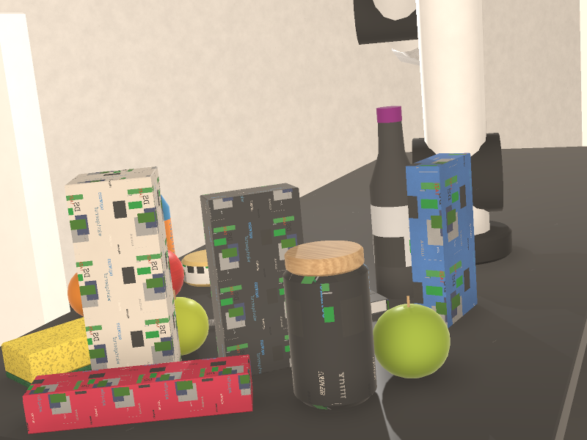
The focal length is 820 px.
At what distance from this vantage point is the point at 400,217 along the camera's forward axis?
98.0 centimetres

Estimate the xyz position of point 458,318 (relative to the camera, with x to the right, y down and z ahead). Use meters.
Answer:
(0.182, 0.109, 0.908)

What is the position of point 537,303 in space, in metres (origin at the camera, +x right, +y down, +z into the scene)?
(0.280, 0.095, 0.941)

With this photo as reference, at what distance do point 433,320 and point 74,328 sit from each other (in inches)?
15.27

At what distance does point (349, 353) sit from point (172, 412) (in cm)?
16.6

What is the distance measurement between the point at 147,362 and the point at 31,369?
0.132 m

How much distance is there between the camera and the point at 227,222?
2.532ft

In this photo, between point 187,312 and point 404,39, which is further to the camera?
point 404,39

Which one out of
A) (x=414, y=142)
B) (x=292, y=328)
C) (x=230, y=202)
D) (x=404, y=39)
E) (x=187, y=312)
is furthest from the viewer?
(x=404, y=39)

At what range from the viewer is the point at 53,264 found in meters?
2.106

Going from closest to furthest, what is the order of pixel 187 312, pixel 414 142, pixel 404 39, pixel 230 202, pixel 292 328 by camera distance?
1. pixel 292 328
2. pixel 230 202
3. pixel 187 312
4. pixel 414 142
5. pixel 404 39

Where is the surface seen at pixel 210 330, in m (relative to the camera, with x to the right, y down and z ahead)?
(-0.096, 0.128, 0.951)

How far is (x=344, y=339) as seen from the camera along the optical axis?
69.7 centimetres

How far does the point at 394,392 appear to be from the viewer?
29.04 inches

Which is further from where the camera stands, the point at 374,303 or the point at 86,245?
the point at 374,303

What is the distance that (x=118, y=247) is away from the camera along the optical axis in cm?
74.4

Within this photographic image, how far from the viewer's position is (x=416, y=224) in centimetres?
87.7

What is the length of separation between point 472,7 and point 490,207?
0.273m

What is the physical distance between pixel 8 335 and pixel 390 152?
1.491 meters

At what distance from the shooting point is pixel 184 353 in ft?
2.843

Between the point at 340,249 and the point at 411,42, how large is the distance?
0.756m

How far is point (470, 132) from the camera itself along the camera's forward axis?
3.598 ft

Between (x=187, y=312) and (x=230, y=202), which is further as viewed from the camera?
(x=187, y=312)
